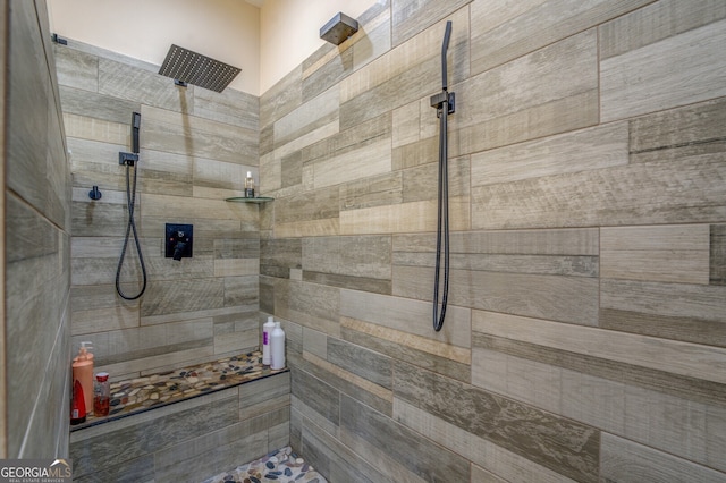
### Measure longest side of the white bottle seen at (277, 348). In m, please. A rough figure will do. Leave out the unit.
0.2

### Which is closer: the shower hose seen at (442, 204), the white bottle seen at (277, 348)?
shower hose

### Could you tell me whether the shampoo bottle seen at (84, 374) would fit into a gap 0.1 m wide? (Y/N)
Y

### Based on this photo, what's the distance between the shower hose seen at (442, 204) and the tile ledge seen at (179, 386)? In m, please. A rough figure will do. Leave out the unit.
1.3

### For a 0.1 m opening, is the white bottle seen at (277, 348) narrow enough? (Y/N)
Y

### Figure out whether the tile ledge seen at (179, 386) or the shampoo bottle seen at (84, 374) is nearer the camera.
shampoo bottle

